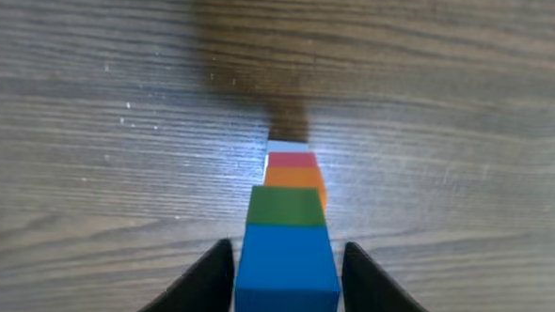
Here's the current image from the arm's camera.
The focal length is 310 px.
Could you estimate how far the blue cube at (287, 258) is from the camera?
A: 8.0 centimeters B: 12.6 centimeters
A
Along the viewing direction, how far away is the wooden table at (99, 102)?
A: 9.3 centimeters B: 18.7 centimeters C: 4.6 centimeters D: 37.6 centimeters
B
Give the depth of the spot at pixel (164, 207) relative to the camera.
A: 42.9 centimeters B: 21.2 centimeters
B
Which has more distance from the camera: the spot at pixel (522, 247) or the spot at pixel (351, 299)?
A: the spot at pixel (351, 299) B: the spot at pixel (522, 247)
B
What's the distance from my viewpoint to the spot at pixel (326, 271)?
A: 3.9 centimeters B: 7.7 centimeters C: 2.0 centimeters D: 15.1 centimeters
B
